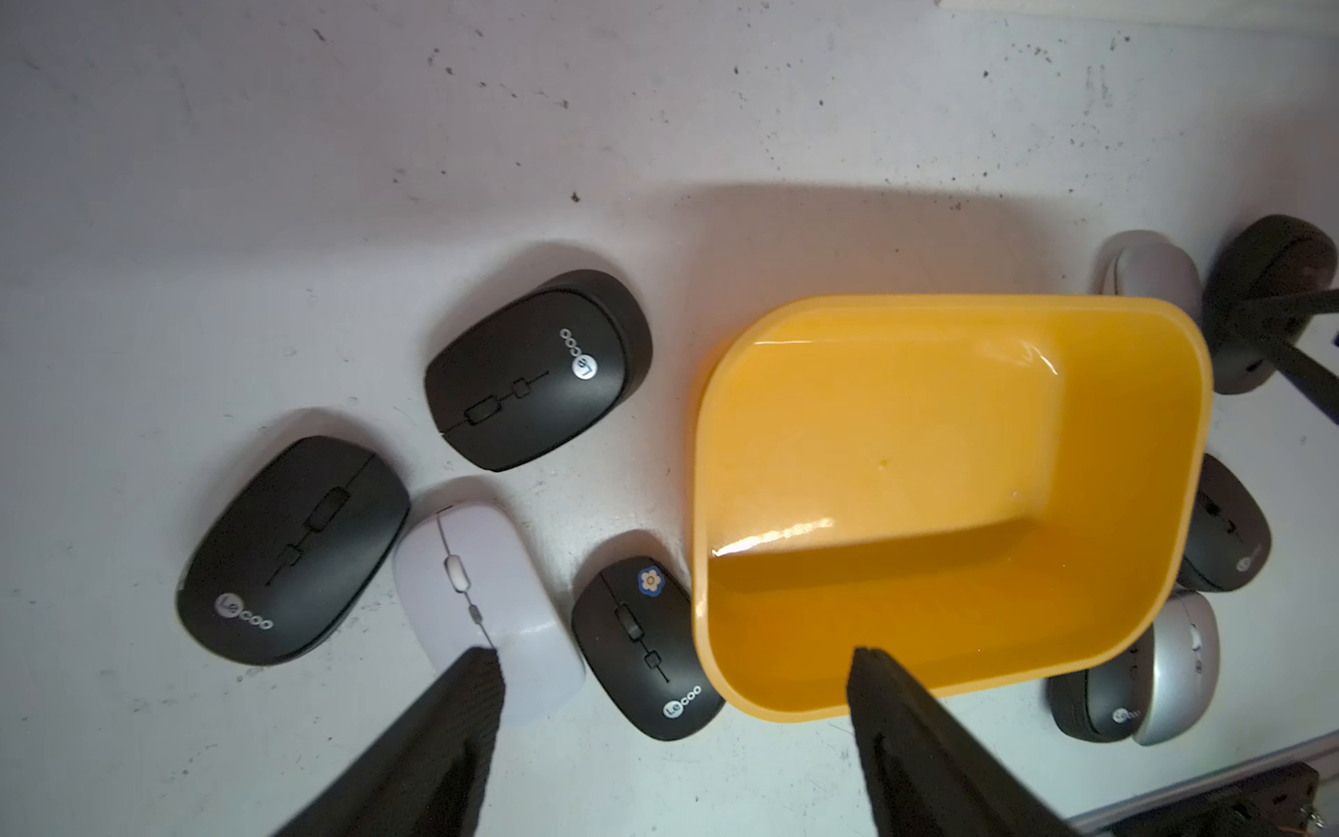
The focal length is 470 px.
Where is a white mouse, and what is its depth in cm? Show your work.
Position in the image: (486, 601)
Endpoints: (430, 516), (539, 719)
Span in pixels = sqrt((539 - 430)^2 + (719 - 516)^2) = 230 px
Real span ≈ 10.9 cm
Distance = focal length * real span / span in pixels = 470 * 10.9 / 230 = 22.3 cm
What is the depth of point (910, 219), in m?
0.238
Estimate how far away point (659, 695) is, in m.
0.223
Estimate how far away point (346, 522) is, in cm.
18.9
